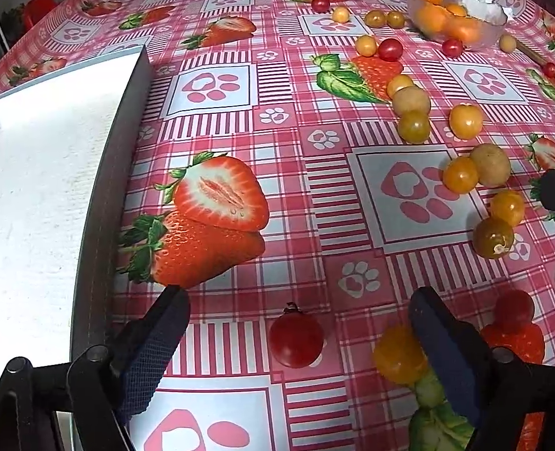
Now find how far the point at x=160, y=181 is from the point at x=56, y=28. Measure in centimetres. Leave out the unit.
42.0
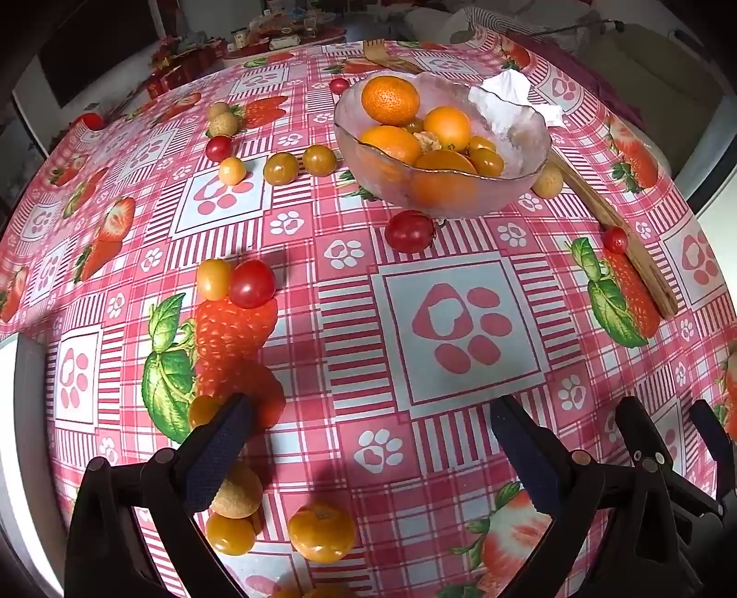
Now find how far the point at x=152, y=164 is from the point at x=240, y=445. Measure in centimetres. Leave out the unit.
27.1
